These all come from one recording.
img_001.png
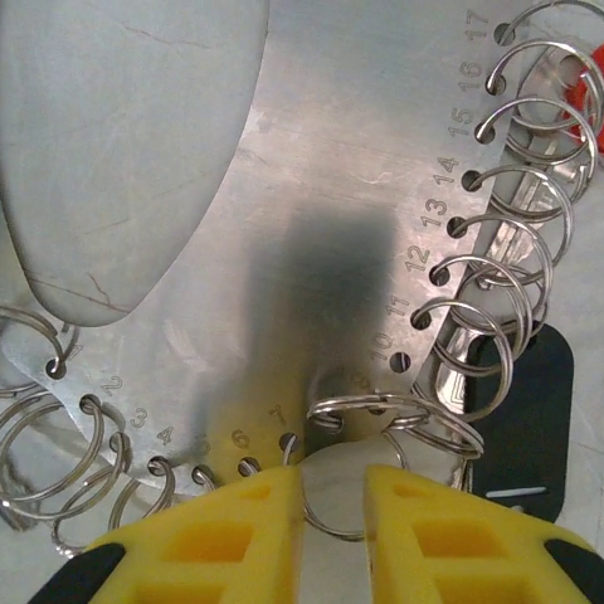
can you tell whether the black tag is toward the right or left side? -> Right.
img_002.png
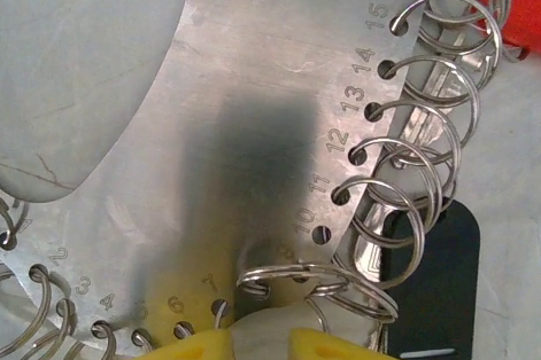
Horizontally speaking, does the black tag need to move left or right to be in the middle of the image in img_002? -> Left.
